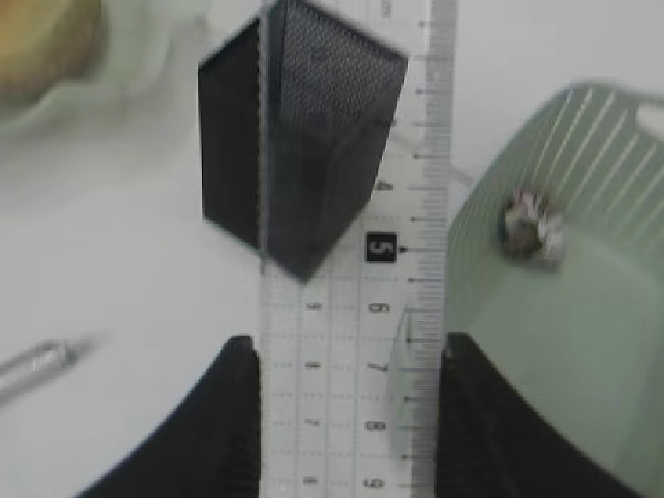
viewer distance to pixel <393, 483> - 11.4 centimetres
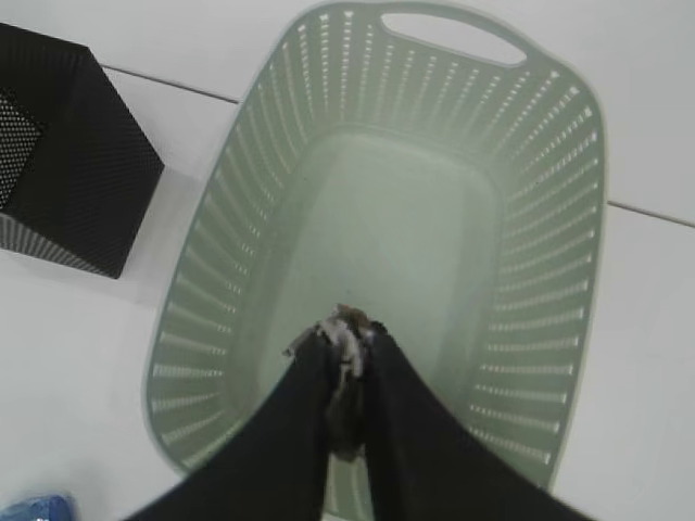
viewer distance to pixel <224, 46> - 33.6 centimetres
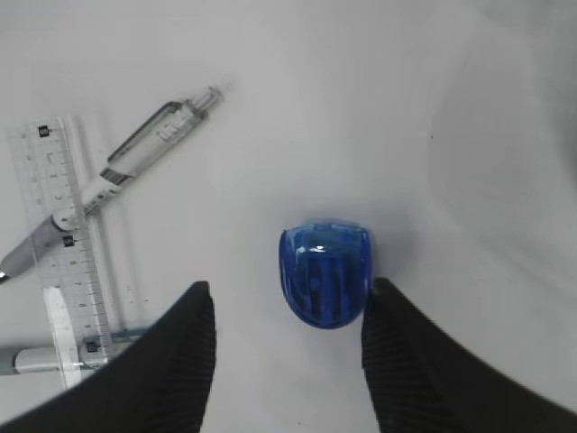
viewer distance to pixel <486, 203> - 17.5 centimetres
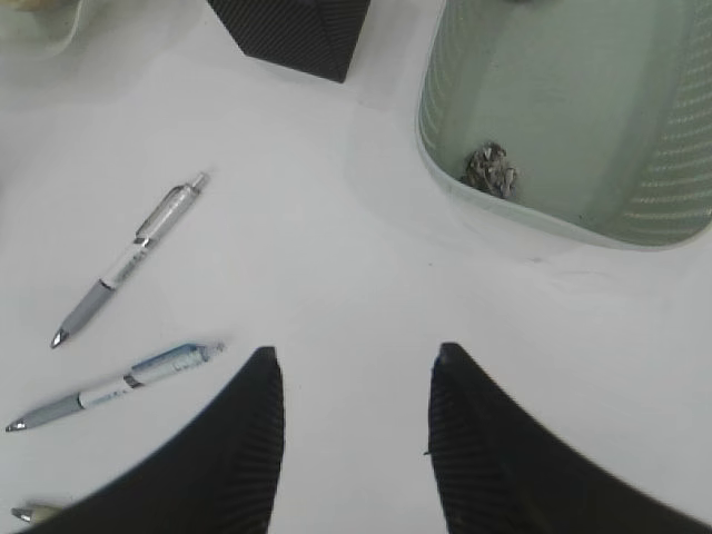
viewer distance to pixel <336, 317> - 34.8 centimetres
